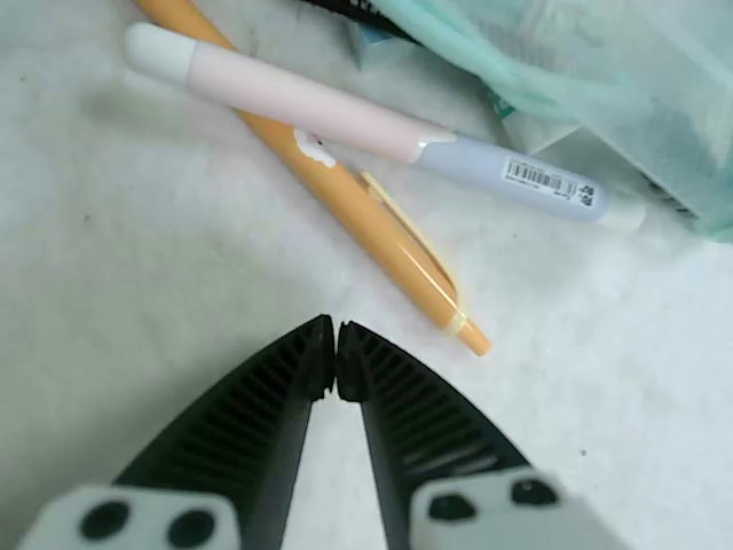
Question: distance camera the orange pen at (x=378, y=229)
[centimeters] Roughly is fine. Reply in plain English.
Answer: Measured from the camera, the orange pen at (x=378, y=229) is 13 centimeters away.

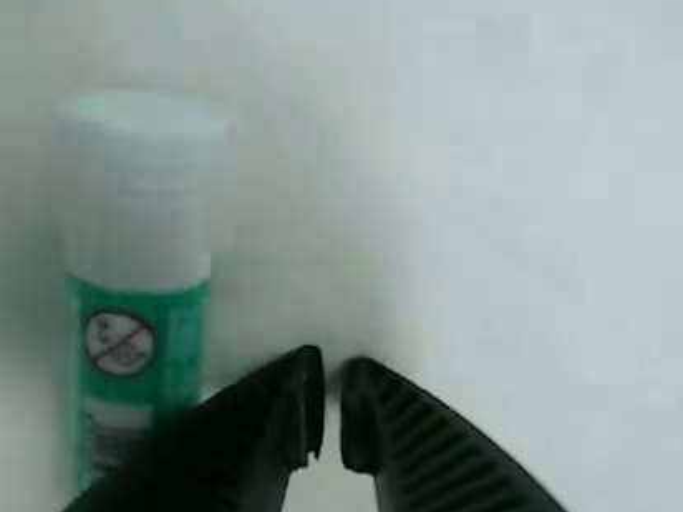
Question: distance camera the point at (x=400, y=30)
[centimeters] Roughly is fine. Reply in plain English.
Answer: Measured from the camera, the point at (x=400, y=30) is 12 centimeters away.

